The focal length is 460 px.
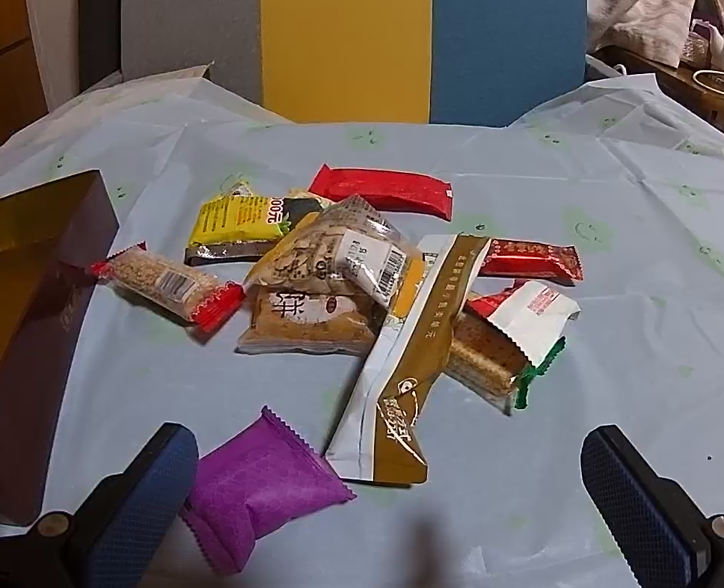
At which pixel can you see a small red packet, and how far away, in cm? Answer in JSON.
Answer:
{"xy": [532, 259], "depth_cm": 29.1}

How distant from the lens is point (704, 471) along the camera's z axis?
6.86 inches

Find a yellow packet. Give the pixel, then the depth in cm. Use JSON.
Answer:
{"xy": [236, 221], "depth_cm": 30.2}

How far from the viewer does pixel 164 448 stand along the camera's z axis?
9.2 centimetres

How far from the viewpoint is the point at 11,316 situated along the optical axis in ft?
0.894

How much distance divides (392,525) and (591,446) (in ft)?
0.353

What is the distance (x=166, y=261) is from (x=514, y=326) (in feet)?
0.682

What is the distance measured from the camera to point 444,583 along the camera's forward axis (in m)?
0.154

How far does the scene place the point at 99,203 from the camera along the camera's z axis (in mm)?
313

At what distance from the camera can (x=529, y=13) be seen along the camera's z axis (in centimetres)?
83.0

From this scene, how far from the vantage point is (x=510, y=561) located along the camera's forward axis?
15.8 cm

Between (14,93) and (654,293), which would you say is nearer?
(654,293)

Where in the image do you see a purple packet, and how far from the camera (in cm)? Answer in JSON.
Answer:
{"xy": [259, 487], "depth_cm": 15.5}

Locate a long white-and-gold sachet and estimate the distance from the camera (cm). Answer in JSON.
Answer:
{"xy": [408, 367], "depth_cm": 20.5}

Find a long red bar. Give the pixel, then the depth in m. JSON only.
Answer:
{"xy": [382, 191], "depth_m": 0.354}

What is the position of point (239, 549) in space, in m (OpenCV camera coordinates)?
(-0.045, 0.092, 0.144)

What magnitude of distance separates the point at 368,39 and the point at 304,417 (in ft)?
2.950

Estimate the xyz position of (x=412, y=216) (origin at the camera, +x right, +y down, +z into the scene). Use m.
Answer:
(0.039, -0.060, 0.350)

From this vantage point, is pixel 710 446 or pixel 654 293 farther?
pixel 654 293

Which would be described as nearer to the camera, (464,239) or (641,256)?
(464,239)

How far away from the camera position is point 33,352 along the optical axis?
197 millimetres

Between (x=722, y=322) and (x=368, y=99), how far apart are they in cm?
86.7

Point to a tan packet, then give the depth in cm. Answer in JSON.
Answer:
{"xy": [304, 322], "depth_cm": 23.4}
